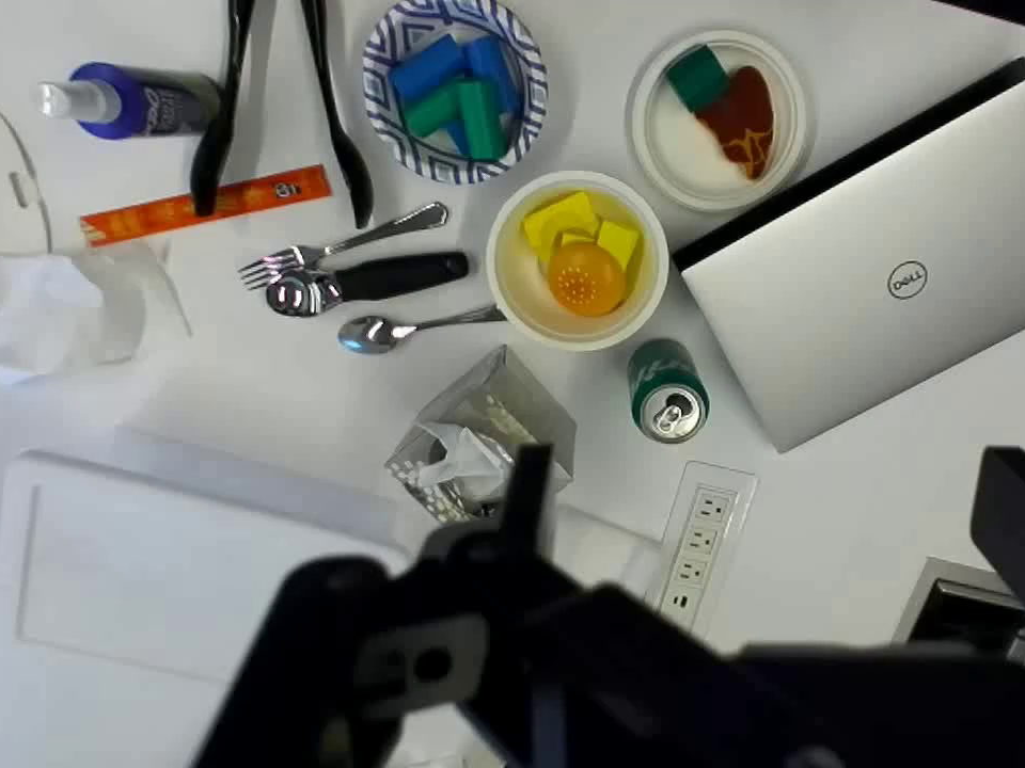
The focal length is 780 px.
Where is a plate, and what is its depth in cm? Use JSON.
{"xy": [663, 160], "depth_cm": 68.6}
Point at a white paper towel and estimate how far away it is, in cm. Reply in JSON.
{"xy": [71, 309], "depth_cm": 70.1}
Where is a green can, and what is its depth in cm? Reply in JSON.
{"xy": [666, 390], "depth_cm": 63.2}
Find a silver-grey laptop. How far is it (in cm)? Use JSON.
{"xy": [903, 267], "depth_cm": 68.2}
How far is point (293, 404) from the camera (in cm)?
76.0
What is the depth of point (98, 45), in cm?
64.8
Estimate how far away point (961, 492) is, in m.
0.809
